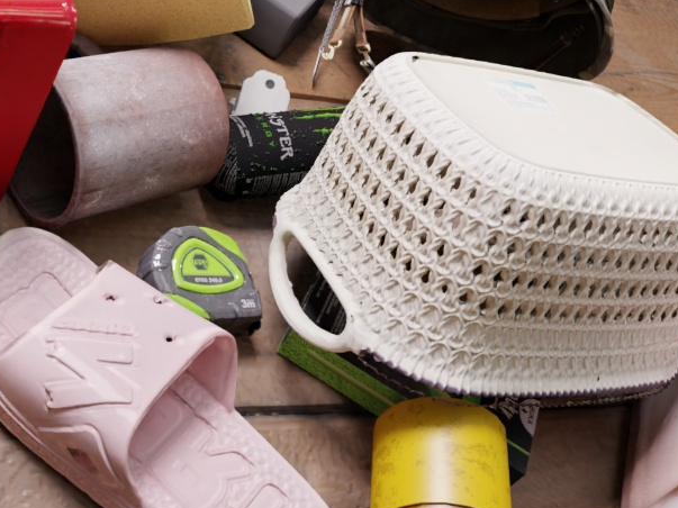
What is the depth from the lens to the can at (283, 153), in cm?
65.5
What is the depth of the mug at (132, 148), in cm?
59.0
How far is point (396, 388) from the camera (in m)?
0.587
